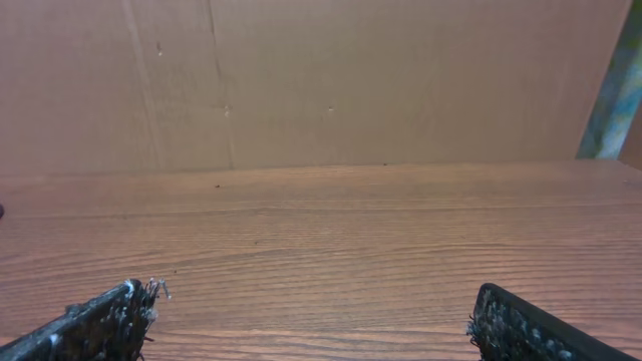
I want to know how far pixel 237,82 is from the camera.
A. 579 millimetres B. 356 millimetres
A

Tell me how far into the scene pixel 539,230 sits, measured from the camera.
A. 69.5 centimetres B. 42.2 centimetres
B

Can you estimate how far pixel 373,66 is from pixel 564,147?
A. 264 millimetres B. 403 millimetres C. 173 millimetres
B

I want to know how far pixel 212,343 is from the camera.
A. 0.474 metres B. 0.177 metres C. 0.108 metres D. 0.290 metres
D

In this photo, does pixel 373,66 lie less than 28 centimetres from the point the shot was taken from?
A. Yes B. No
B

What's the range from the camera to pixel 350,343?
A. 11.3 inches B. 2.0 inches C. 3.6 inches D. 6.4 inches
A

